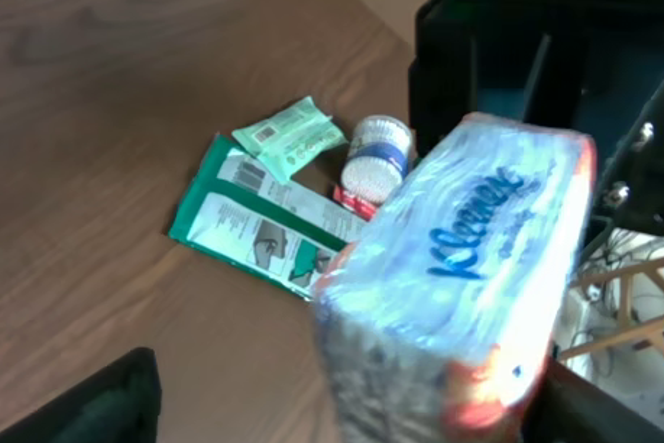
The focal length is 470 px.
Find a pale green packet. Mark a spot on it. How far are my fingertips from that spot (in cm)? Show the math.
Where the fingertips would meet: at (337, 376), depth ≈ 9.5 cm
Pale green packet: at (285, 139), depth ≈ 55.6 cm
Ahead = object depth - fingertip depth = 55.6 - 9.5 = 46.1 cm
Right of the fingertips ≈ -6.5 cm
Down from the fingertips ≈ -11.7 cm
Total distance = √(ahead² + right² + down²) = √(46.1² + (-6.5)² + (-11.7)²) = 48.0 cm
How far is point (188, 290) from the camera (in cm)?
44.0
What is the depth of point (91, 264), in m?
0.406
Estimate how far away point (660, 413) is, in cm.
37.4
